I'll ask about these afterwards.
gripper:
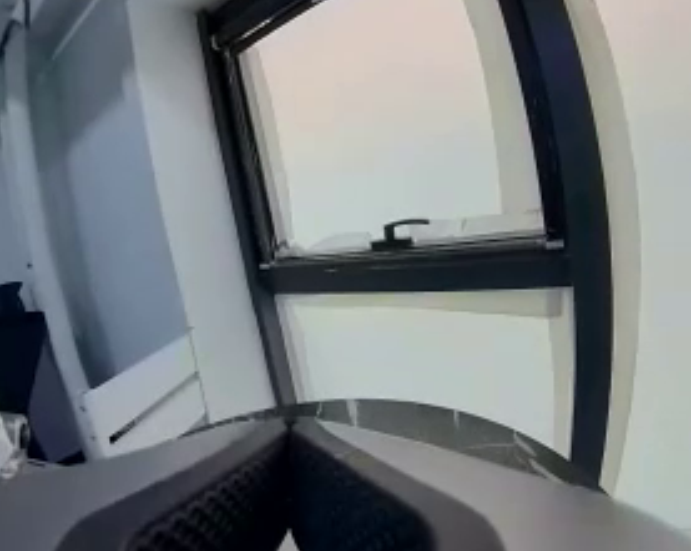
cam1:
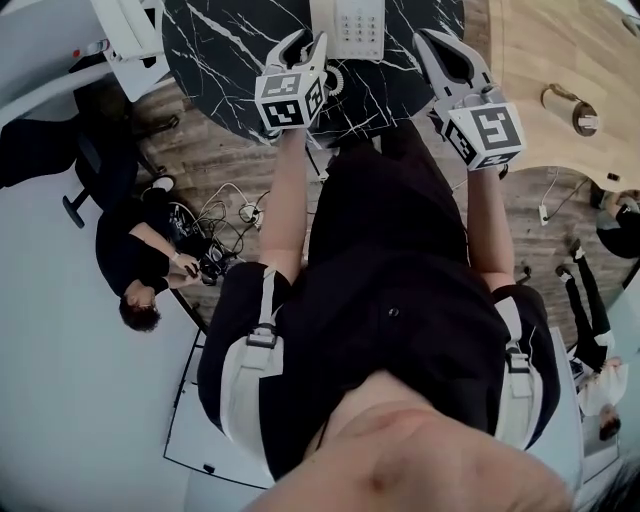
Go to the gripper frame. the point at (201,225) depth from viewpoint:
1.016 metres
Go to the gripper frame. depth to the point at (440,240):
0.922 metres
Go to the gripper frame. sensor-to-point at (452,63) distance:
0.781 metres
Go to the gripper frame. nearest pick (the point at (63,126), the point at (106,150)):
the point at (106,150)
